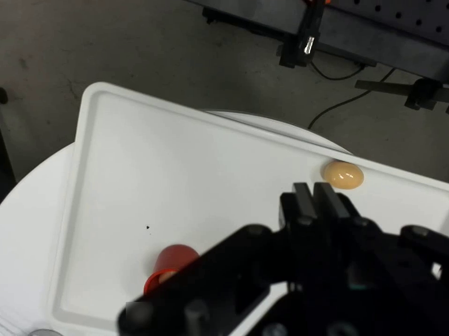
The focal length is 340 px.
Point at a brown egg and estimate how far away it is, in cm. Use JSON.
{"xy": [343, 175], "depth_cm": 55.5}
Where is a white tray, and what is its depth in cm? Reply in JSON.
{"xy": [182, 171], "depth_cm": 58.6}
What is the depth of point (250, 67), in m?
1.334
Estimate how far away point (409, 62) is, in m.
0.429
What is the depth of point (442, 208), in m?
0.612
